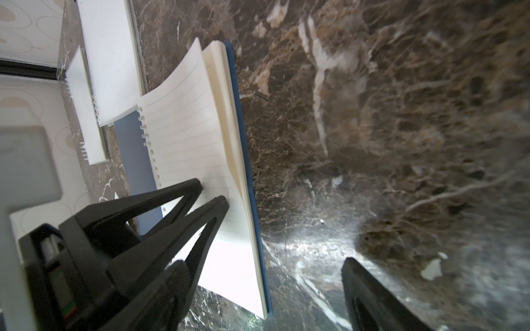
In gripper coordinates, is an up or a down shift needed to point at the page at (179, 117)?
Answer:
up
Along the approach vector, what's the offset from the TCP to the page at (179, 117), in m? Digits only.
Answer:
0.122
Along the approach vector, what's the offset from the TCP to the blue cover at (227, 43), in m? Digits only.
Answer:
0.096
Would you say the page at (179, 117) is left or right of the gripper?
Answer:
left
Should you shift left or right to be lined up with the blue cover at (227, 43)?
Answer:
left
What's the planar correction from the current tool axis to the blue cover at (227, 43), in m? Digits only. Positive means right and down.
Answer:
[-0.028, -0.101]
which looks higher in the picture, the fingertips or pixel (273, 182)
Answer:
pixel (273, 182)
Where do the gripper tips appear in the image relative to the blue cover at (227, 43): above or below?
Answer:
below
